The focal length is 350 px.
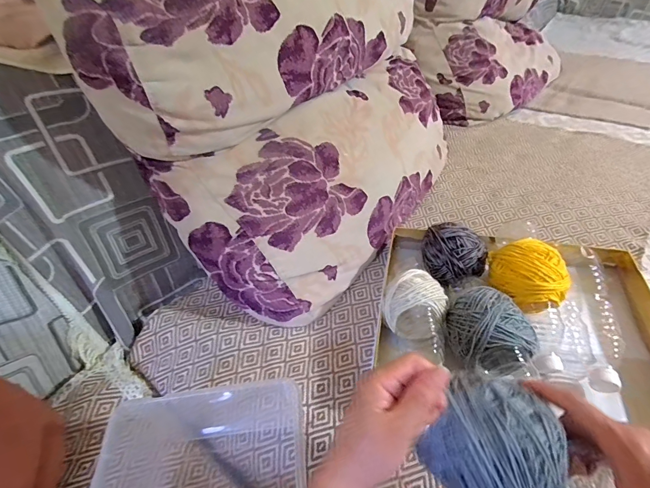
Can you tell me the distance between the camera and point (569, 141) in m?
0.867

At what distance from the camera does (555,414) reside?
279mm

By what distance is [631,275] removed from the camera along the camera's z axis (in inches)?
20.52

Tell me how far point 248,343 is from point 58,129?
15.02 inches

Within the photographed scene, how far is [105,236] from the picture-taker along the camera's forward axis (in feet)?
1.703

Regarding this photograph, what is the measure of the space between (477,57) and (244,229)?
2.643 feet

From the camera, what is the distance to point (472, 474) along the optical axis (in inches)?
10.00

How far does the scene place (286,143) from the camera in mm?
508

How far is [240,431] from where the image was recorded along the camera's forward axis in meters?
0.436

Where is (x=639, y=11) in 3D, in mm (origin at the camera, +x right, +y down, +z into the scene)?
(1338, -991, 1510)

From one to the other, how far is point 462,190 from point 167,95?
58.3 cm

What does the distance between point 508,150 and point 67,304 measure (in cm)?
92.4

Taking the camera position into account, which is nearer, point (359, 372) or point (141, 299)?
point (359, 372)

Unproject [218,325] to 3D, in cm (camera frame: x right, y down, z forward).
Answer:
(-15.8, 12.1, 52.5)

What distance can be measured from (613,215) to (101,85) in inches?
32.67

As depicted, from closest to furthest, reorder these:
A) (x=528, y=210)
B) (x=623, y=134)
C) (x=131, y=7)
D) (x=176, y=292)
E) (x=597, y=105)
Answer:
(x=131, y=7), (x=176, y=292), (x=528, y=210), (x=623, y=134), (x=597, y=105)

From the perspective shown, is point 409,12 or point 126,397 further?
point 409,12

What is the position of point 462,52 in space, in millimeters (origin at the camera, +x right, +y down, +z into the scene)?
(349, -487, 900)

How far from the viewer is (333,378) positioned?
471mm

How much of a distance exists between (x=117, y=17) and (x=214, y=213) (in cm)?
23.3

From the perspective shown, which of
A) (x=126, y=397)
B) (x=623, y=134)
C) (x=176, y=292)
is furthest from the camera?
(x=623, y=134)

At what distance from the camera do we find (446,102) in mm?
937

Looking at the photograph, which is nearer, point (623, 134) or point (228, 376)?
point (228, 376)
